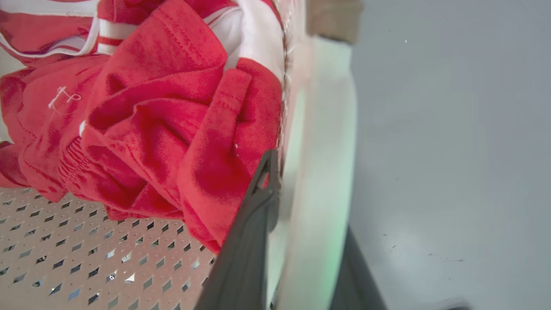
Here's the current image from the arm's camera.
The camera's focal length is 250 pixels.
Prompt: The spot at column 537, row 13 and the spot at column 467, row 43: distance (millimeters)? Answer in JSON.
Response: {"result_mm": 98}

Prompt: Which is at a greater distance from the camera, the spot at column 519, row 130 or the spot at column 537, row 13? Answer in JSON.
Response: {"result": "spot at column 519, row 130"}

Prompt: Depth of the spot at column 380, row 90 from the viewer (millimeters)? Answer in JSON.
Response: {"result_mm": 371}

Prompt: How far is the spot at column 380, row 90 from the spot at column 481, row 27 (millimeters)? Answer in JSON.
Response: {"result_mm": 154}

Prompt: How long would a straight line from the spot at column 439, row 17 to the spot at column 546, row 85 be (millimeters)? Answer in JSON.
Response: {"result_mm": 208}

